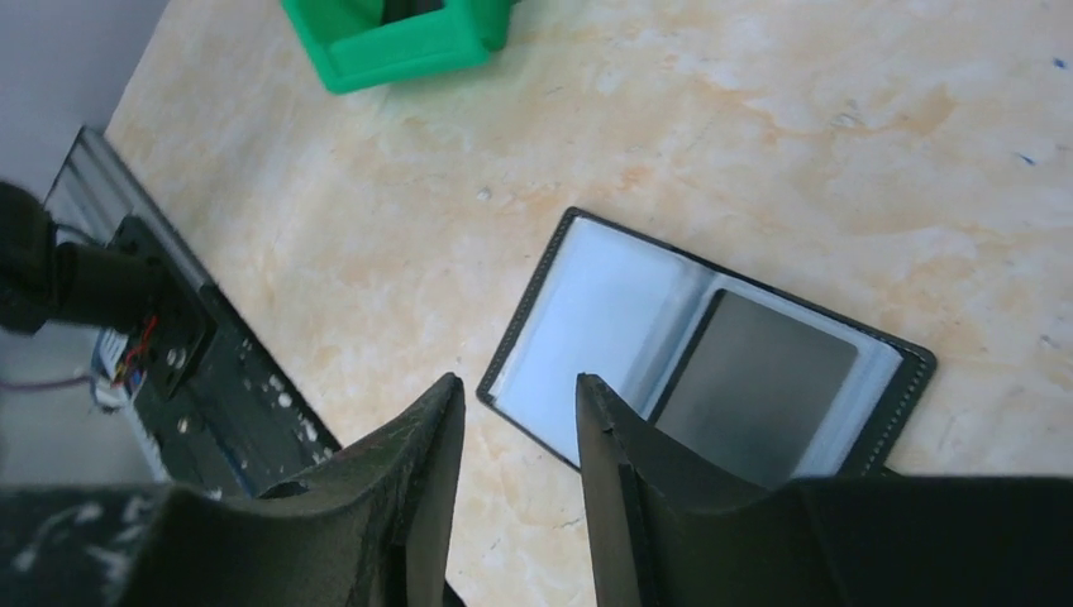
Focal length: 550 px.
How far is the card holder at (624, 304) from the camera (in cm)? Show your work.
True size ≈ 15.7 cm
Opposite edges: (515, 312), (883, 462)
Size in the image = sqrt((883 - 515)^2 + (462 - 312)^2) = 397 px
Depth = focal length * true size / size in the image = 550 * 15.7 / 397 = 21.8 cm
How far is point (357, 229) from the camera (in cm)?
34.2
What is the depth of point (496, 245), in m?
0.284
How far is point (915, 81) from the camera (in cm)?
20.1
